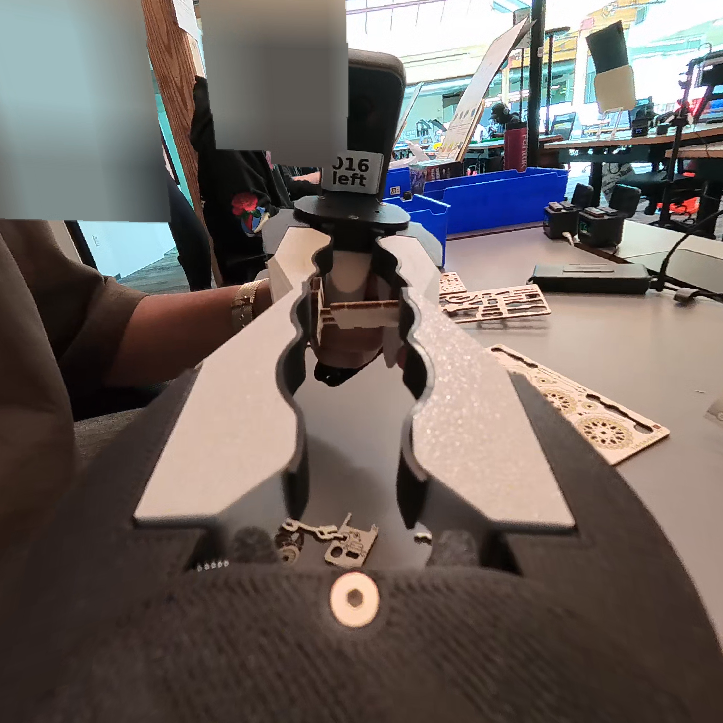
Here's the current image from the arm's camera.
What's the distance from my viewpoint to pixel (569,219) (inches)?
Depth: 27.9 inches.

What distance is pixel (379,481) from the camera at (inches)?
Depth: 11.0 inches.

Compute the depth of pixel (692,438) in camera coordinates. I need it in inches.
10.8 inches, roughly.

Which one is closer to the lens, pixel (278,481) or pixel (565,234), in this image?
It's pixel (278,481).

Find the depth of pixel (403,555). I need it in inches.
Close to 9.1 inches.

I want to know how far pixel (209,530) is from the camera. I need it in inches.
Approximately 2.5 inches.

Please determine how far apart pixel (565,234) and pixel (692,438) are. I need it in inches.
Straight line: 21.4 inches.

